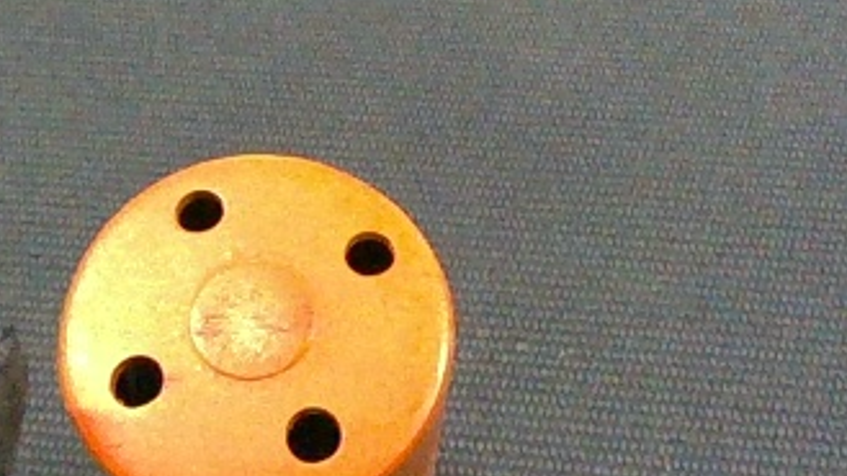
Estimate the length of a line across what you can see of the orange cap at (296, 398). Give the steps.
Actual size ~ 4.1 cm
Opposite edges: (59, 360), (436, 421)
Size in pixels = sqrt((436 - 59)**2 + (421 - 360)**2) = 382 px
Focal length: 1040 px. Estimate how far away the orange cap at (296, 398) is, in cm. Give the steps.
Distance = focal length * actual size / size in pixels = 1040 * 4.1 / 382 = 11.2 cm
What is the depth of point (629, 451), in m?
0.186
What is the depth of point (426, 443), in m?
0.113
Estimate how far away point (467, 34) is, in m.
0.245
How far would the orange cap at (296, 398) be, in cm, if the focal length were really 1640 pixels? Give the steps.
Distance = focal length * actual size / size in pixels = 1640 * 4.1 / 382 = 17.6 cm
